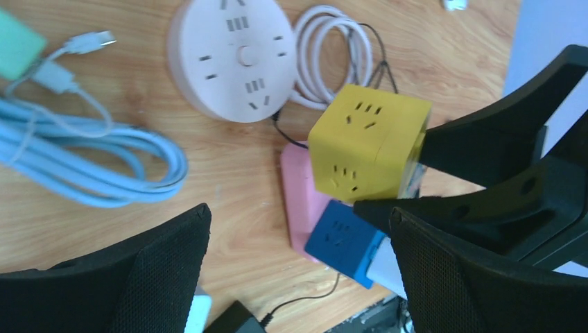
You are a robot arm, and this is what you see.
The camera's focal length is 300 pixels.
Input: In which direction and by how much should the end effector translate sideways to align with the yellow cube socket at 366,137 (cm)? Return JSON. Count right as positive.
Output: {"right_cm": 3.8}
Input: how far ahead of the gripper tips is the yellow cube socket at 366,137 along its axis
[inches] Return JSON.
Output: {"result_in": 1.7}
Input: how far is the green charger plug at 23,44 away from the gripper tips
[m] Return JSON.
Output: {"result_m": 0.149}
